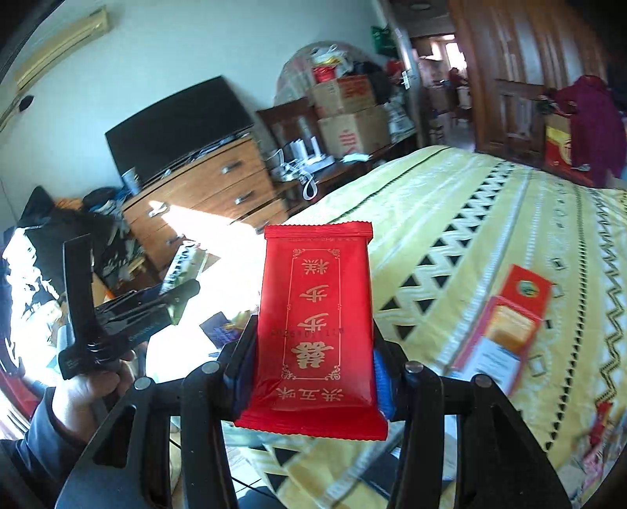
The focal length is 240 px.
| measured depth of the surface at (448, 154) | 94.6 centimeters |
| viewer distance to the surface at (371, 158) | 149.5 centimeters |
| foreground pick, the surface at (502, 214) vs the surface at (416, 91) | the surface at (502, 214) |
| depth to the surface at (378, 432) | 7.7 centimeters |
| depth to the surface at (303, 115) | 155.0 centimeters |
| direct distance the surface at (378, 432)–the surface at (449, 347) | 34.3 centimeters |
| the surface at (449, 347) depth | 34.2 centimeters |
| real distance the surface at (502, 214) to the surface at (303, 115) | 151.7 centimeters |
